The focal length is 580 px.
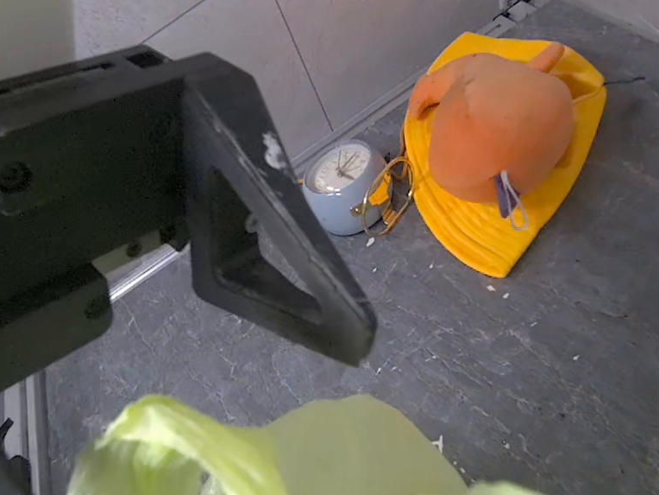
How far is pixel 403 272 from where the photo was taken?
20.71 inches

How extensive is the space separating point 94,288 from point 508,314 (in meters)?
0.37

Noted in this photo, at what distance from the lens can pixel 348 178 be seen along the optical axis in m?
0.56

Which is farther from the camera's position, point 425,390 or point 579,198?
point 579,198

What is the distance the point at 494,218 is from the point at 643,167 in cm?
12.9

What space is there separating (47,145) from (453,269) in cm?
41.4

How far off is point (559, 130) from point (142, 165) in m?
0.39

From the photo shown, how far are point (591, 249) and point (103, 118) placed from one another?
0.42m

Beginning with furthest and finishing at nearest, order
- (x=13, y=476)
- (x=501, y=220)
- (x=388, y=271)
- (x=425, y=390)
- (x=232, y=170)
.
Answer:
(x=388, y=271)
(x=501, y=220)
(x=425, y=390)
(x=232, y=170)
(x=13, y=476)

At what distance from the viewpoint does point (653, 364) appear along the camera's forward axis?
395mm

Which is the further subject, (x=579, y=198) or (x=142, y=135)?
(x=579, y=198)

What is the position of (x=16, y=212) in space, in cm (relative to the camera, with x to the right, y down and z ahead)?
(-7.3, -0.7, 13.3)

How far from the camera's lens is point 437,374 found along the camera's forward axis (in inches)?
17.84

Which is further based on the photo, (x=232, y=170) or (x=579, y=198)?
(x=579, y=198)

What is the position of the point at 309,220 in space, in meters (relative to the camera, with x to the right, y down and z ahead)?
(-0.005, -0.006, 0.138)

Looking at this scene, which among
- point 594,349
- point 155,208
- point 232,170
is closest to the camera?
point 232,170

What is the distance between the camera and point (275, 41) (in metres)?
0.67

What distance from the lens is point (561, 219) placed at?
49.4cm

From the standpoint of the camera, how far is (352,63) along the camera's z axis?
2.383ft

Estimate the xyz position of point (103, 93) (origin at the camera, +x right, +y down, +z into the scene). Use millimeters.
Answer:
(-55, -34, 141)

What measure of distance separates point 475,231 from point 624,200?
0.390 ft

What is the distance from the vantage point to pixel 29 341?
0.15 metres

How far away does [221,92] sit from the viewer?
152mm
